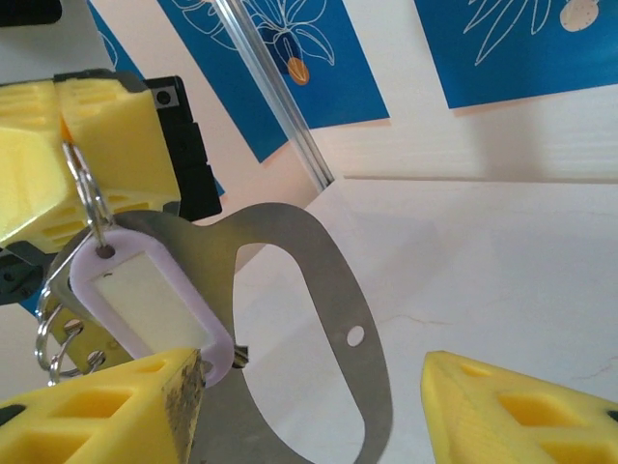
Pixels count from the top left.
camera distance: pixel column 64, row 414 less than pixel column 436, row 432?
Yes.
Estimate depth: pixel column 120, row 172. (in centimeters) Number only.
9.5
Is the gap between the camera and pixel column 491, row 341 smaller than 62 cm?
Yes.
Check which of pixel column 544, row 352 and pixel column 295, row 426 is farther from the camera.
pixel column 295, row 426
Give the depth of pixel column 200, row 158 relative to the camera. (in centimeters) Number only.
17.3
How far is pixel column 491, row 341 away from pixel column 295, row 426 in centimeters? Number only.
23.8
